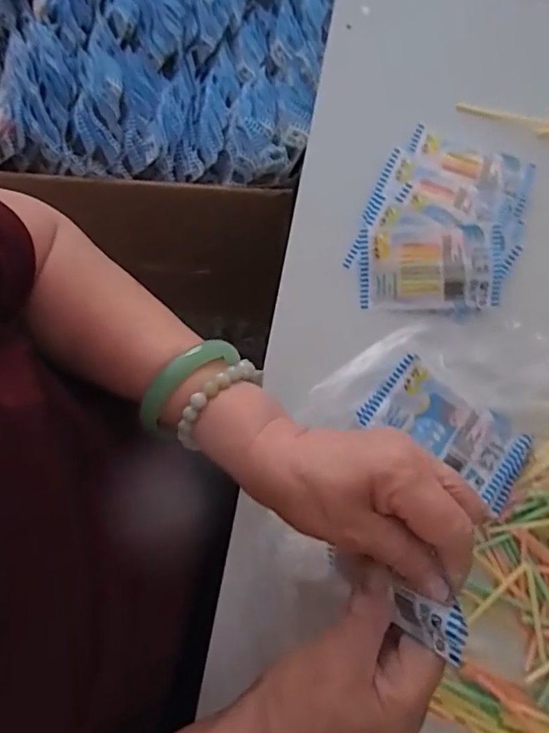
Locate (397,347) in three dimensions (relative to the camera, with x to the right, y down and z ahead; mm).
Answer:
(94, -16, 398)

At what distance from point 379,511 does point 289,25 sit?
51.5 cm

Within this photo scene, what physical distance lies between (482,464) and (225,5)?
530mm

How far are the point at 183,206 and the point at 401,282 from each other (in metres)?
0.255

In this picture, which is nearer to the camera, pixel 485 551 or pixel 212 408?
pixel 212 408

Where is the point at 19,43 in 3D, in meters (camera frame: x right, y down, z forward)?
(-0.268, -0.341, 0.522)

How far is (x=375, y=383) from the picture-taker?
1.282ft

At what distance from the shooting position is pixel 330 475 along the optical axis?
0.876 feet

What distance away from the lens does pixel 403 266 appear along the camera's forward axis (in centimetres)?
40.5

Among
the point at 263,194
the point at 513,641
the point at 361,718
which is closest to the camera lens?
the point at 361,718

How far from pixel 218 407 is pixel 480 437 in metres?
0.201

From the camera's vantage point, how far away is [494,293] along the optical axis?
1.302 ft

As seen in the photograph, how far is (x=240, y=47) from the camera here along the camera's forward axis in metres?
0.552

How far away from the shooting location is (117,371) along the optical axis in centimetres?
31.9

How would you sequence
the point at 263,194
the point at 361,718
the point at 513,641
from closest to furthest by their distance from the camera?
1. the point at 361,718
2. the point at 513,641
3. the point at 263,194

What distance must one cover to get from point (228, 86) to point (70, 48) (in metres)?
0.171

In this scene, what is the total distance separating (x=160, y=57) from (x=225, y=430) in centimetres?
45.3

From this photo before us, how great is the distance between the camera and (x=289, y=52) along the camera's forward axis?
0.524 meters

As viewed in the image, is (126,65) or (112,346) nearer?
(112,346)

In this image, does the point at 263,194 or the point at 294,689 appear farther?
the point at 263,194

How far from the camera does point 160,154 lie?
1.700 ft

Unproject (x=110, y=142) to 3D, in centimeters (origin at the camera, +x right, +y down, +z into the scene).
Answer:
(-16.9, -23.2, 51.8)

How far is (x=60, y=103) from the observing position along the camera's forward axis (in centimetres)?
51.5
